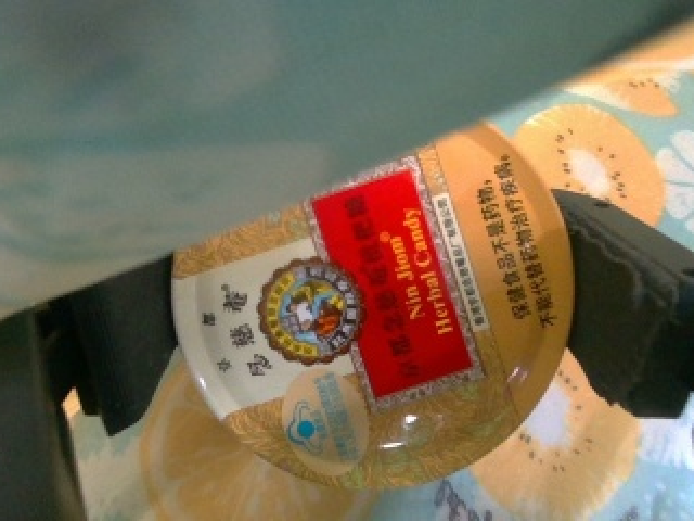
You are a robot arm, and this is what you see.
What's the distance from my viewpoint to the round golden candy tin @ [376, 315]? (in inches) 3
Give the depth of the spot at pixel [686, 491] relative to the camera. (in inches) 4
Guess how far the spot at pixel [447, 487] is from the lens. (in inches) 4
Distance of the spot at pixel [560, 198] from the lens? (in inches) 3
Depth reading at the spot at pixel [291, 400]? (in inches) 3
please estimate depth for the spot at pixel [371, 189]
(in inches) 3
